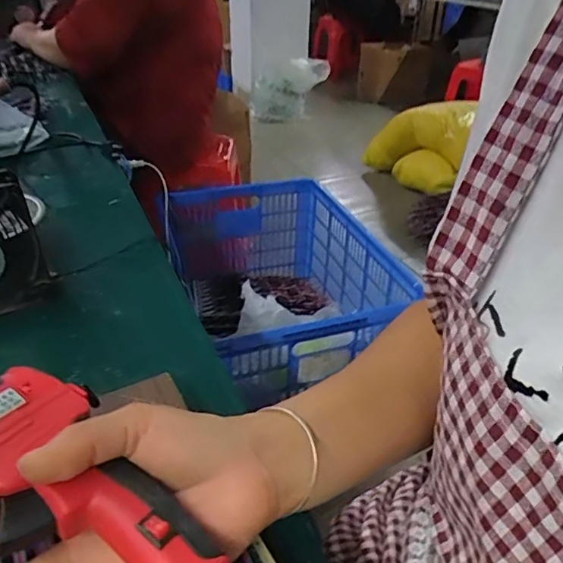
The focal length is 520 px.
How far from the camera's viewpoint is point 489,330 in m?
0.221

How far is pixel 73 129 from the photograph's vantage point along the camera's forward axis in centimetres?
85.9

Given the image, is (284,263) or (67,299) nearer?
(67,299)

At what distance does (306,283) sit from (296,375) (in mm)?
579

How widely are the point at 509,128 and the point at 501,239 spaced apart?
0.050m

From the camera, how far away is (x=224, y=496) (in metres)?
0.249

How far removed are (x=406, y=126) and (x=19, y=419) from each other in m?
2.079

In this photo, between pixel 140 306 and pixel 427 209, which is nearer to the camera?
pixel 140 306

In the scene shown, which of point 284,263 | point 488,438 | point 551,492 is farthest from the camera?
point 284,263

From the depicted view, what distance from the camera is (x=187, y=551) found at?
214 mm

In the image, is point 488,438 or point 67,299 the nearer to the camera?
point 488,438

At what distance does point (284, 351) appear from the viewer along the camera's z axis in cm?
96.5

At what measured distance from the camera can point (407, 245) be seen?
1.956 m

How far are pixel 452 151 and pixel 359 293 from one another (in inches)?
42.31

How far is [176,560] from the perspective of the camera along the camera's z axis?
0.211 metres

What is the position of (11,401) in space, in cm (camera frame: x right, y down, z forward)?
(-13.2, 5.9, 25.5)

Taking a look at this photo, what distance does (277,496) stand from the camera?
10.34 inches

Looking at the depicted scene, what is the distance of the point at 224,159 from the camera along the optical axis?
1610 millimetres

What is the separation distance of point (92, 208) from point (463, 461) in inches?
21.63

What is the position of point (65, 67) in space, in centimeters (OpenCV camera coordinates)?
(-53.5, -53.1, 129.7)

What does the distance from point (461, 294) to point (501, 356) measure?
3.7cm

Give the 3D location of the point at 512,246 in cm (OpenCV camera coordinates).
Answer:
(10.0, -1.5, 22.6)

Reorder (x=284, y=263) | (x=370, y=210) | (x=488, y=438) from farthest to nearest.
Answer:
(x=370, y=210) → (x=284, y=263) → (x=488, y=438)
